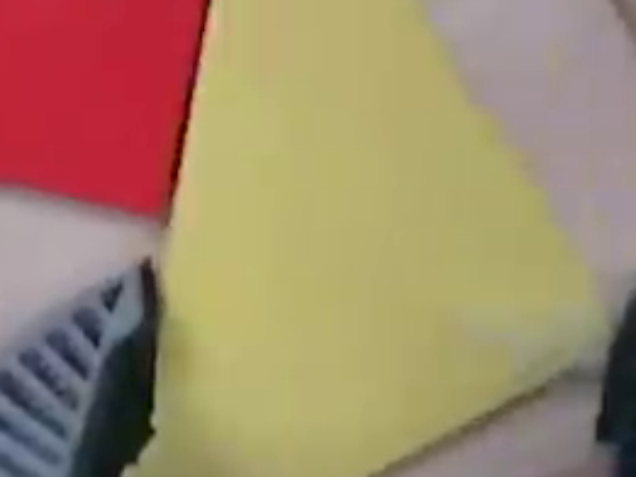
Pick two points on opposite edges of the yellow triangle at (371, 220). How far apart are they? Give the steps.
Real size ~ 4.4 cm
Opposite edges: (178, 185), (583, 260)
Apparent size = sqrt((583 - 178)**2 + (260 - 185)**2) = 412 px
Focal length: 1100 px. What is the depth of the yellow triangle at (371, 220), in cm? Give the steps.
Depth = focal length * real size / apparent size = 1100 * 4.4 / 412 = 11.7 cm
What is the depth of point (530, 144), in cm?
11.5
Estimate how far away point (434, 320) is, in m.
0.120
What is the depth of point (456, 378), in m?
0.122
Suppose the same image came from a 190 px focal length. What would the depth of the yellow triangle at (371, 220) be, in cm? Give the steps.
Depth = focal length * real size / apparent size = 190 * 4.4 / 412 = 2.0 cm
